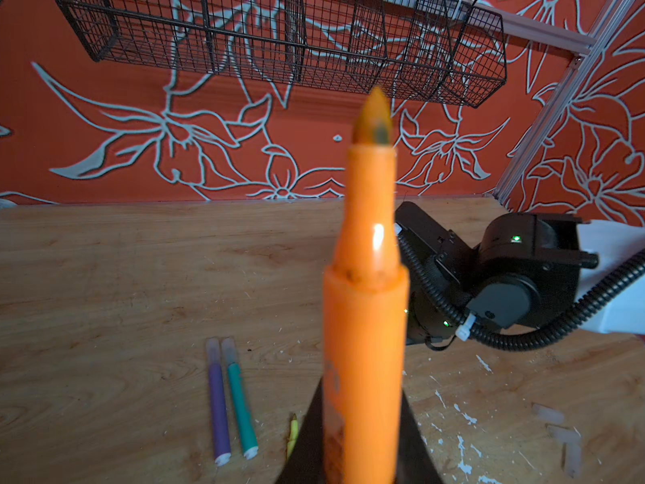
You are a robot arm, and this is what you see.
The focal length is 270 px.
The estimated depth of the spot at <122, 389> from the camera is 35.2 centimetres.
The spot at <508, 21> sits 47.7 centimetres from the camera.
The depth of the spot at <96, 122> exceeds that of the spot at <213, 23> by 6.8 centimetres.
The real-world distance between the spot at <122, 389> and the spot at <213, 23> is approximately 48.5 centimetres.
Of the pair the spot at <188, 66> and the spot at <475, 434>, the one farther out is the spot at <188, 66>.
The distance from the spot at <508, 21> to the spot at <475, 434> is 67.5 centimetres.
From where the picture was taken, the spot at <440, 110> is about 60.8 centimetres away.
